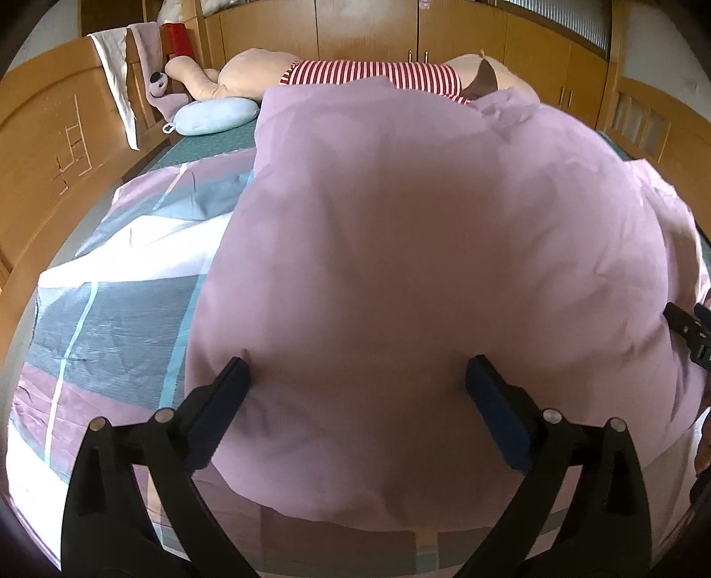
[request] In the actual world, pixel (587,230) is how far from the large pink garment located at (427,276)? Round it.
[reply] About 4 inches, straight-line.
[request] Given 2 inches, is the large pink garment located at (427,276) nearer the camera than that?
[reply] nope
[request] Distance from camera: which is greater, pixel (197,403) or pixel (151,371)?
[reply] That's pixel (151,371).
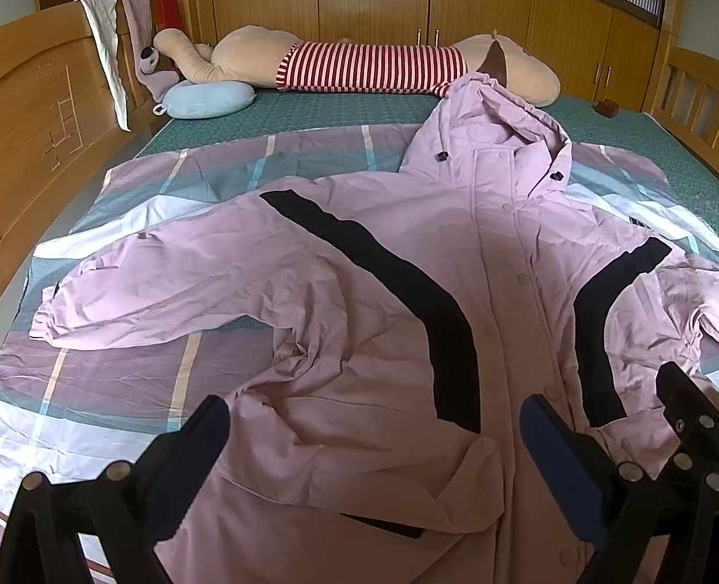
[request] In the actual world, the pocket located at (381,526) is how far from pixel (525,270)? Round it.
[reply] About 12 inches, straight-line.
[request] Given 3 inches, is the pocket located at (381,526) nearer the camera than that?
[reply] nope
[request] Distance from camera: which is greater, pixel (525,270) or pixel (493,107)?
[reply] That's pixel (493,107).
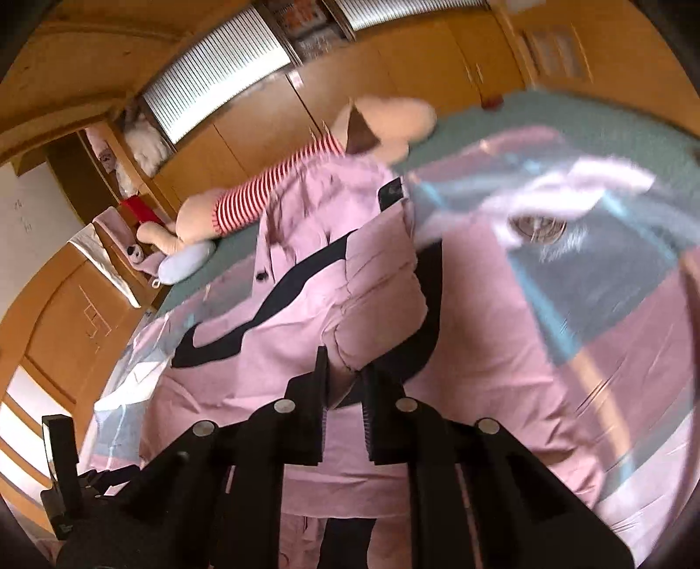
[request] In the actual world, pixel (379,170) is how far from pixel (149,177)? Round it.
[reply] About 49 inches, straight-line.
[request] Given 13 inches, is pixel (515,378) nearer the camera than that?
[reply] yep
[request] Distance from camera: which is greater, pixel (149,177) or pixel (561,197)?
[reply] That's pixel (149,177).
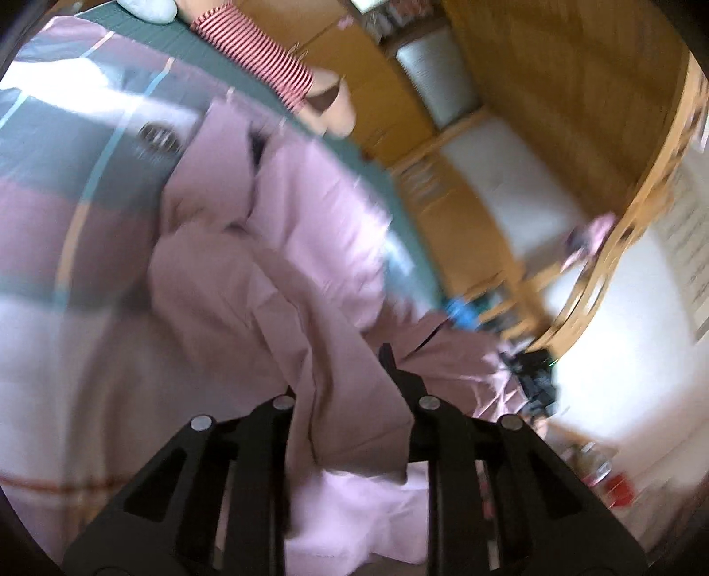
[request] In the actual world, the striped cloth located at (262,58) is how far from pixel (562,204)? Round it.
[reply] About 62 inches, straight-line.
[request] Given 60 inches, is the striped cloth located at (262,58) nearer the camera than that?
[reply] yep
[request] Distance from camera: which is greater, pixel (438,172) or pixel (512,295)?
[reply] That's pixel (438,172).
